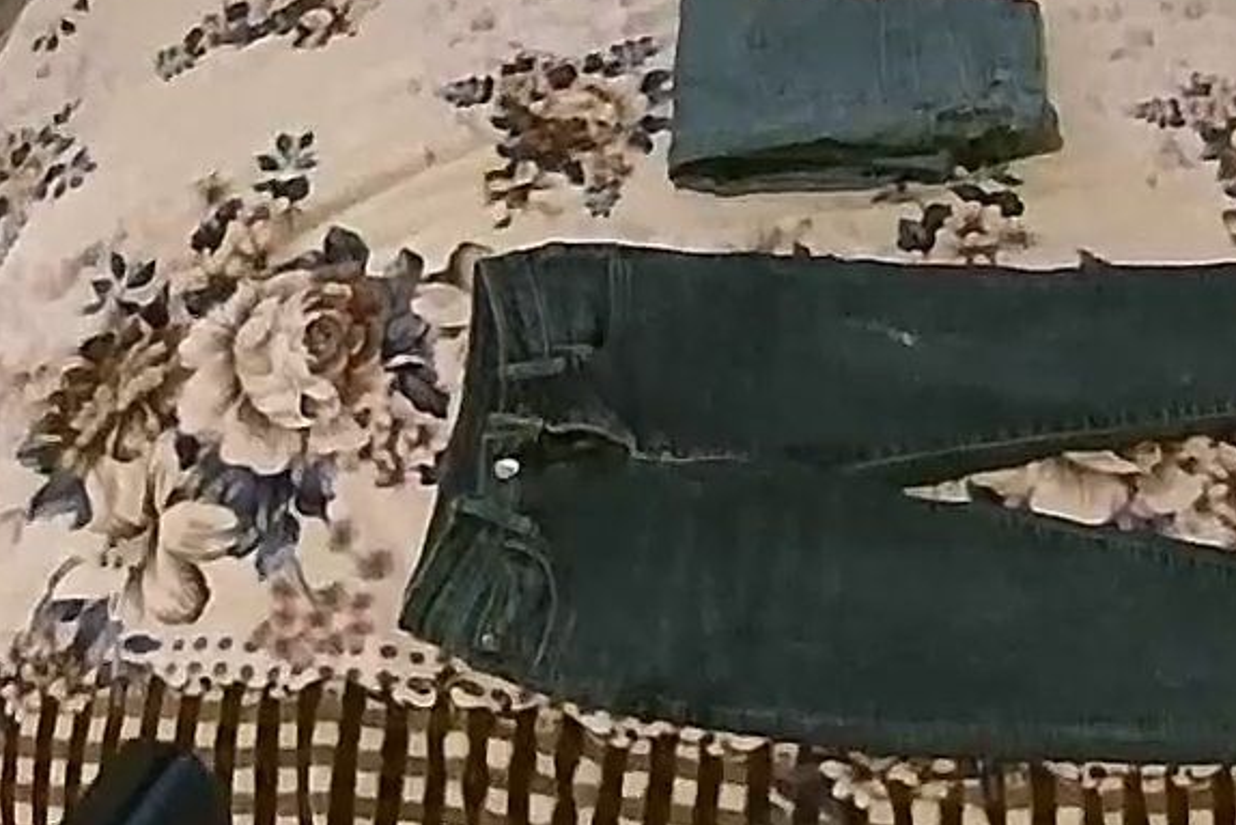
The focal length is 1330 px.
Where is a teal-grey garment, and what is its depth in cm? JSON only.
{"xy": [804, 89], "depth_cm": 99.7}
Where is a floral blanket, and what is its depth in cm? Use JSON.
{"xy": [360, 22], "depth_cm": 112.6}
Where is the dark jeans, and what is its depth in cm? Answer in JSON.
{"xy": [683, 459], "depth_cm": 84.1}
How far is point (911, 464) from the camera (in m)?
0.843
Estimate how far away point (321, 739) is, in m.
0.746
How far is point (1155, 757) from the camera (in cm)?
72.1
